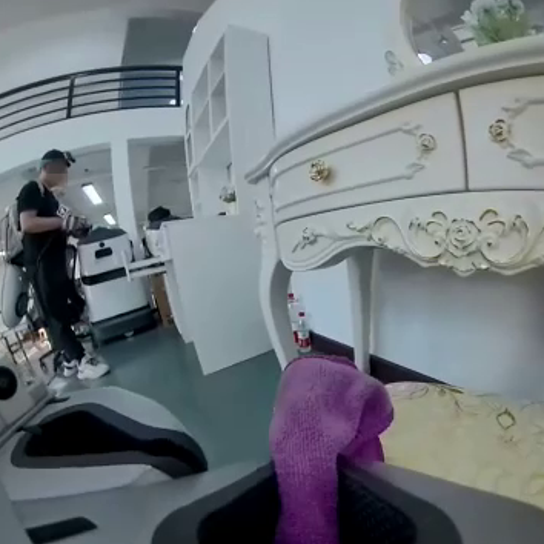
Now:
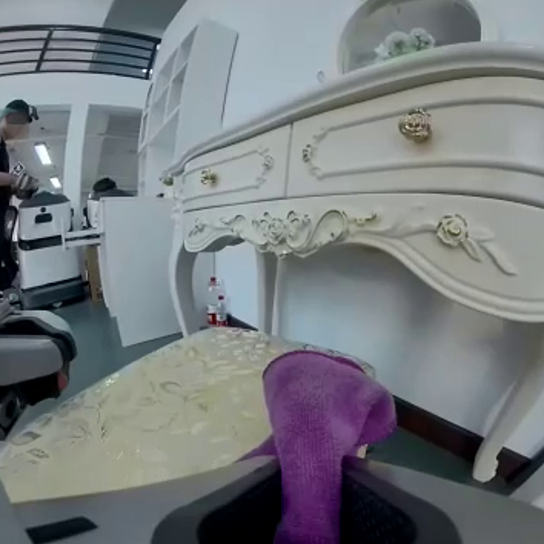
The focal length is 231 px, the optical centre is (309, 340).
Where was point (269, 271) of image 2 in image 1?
[364, 281]
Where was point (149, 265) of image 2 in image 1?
[224, 287]
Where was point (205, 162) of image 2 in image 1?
[307, 154]
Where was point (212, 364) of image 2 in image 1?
[483, 477]
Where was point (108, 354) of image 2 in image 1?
[186, 381]
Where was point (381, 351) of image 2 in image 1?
[510, 366]
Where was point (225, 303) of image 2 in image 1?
[306, 320]
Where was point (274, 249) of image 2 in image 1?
[453, 263]
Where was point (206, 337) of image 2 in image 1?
[414, 411]
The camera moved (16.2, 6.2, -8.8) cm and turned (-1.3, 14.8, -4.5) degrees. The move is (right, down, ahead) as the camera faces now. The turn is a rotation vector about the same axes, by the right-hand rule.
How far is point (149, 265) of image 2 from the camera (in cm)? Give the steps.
Match in image 1: (224, 287)
Lens distortion: too large to triangulate
Estimated depth: about 103.6 cm
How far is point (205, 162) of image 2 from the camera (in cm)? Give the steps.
Match in image 1: (307, 154)
Lens distortion: too large to triangulate
Estimated depth: about 39.6 cm
